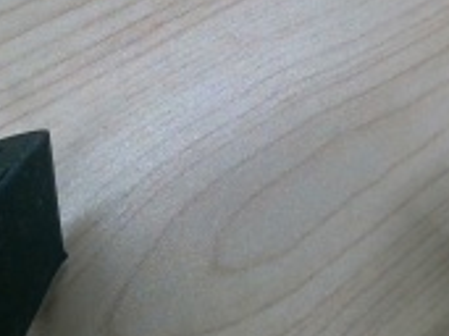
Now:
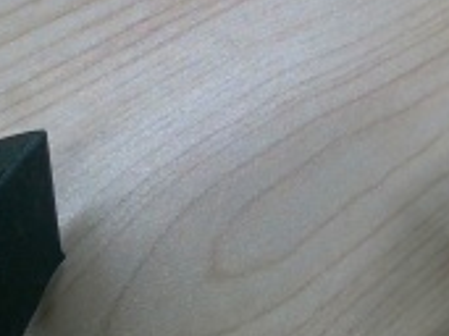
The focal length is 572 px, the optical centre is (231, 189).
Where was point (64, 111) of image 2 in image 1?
[67, 106]
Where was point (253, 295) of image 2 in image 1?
[255, 289]
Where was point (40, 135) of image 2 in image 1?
[43, 134]
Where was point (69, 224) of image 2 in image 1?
[72, 219]
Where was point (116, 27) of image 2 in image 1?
[119, 24]
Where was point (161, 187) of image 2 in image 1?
[164, 182]
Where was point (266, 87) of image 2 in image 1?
[268, 84]
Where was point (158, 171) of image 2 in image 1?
[161, 167]
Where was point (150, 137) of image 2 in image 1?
[153, 133]
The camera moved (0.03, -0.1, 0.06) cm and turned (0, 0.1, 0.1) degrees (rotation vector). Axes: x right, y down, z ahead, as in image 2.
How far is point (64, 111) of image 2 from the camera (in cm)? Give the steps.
Match in image 1: (67, 106)
Lens distortion: small
Without the rotation = (67, 106) rotated by (0, -0.1, -0.1) degrees = (66, 106)
Disparity in y = 106 - 111 = -5 px, too small to triangulate
Estimated depth ≈ 11.4 cm
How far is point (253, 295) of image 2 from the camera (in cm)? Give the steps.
Match in image 1: (255, 289)
Lens distortion: small
Without the rotation = (255, 289) rotated by (0, -0.1, -0.1) degrees = (254, 289)
Disparity in y = 289 - 295 = -6 px, too small to triangulate
Estimated depth ≈ 10.1 cm
